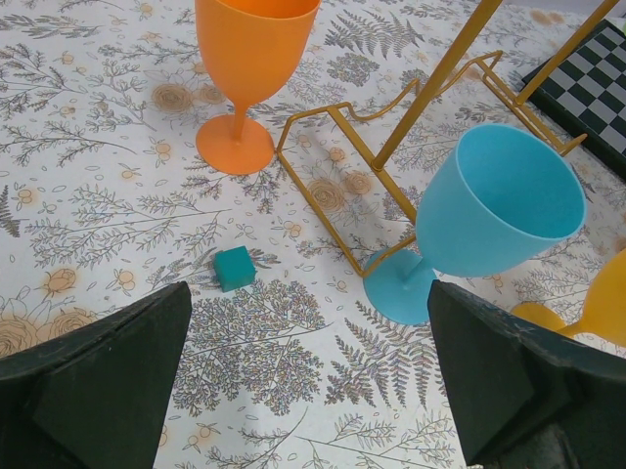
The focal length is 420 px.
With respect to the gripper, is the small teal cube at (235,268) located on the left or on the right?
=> Left.
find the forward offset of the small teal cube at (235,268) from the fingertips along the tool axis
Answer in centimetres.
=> ~11.0 centimetres.
